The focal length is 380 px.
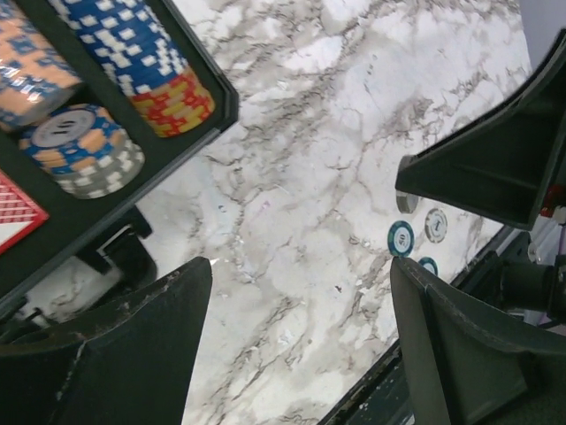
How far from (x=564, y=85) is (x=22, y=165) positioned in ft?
0.812

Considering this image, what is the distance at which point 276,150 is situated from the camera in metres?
0.313

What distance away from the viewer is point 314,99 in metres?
0.336

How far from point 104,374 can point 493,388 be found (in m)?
0.071

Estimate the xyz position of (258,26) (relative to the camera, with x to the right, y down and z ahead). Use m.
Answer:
(-0.018, -0.147, 0.306)

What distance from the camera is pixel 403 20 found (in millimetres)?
405

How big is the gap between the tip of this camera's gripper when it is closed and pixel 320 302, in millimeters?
197

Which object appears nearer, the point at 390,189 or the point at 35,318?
the point at 35,318

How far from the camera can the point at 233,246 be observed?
29.0 cm

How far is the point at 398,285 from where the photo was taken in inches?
5.21

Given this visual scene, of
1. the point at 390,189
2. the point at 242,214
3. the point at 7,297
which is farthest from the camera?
the point at 390,189

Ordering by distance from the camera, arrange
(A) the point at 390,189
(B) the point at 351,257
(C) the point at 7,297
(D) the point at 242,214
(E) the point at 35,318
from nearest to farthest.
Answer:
(C) the point at 7,297, (E) the point at 35,318, (D) the point at 242,214, (B) the point at 351,257, (A) the point at 390,189

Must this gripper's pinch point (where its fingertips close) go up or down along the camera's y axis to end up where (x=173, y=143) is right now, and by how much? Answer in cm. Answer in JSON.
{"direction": "up", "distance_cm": 5.8}

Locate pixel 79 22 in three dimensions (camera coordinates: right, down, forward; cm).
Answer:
(-9.3, -8.7, 18.6)

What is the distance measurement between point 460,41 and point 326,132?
26.8 centimetres

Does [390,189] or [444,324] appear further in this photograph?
[390,189]

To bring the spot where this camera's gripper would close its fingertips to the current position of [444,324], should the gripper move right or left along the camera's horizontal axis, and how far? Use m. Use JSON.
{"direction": "right", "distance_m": 0.030}

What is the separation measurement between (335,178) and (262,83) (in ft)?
0.341

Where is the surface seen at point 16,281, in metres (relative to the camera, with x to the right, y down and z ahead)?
(-0.114, 0.030, 0.175)

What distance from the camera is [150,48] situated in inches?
7.69

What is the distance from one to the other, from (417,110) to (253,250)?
253 millimetres

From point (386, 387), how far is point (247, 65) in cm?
32.9

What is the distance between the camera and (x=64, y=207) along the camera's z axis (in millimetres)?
185

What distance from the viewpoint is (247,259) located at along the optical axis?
29.7 cm

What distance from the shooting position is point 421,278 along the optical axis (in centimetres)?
11.2

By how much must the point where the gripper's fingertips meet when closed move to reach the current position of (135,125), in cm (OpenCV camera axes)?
(-8.2, -6.5, 5.5)

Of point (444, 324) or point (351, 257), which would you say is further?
point (351, 257)
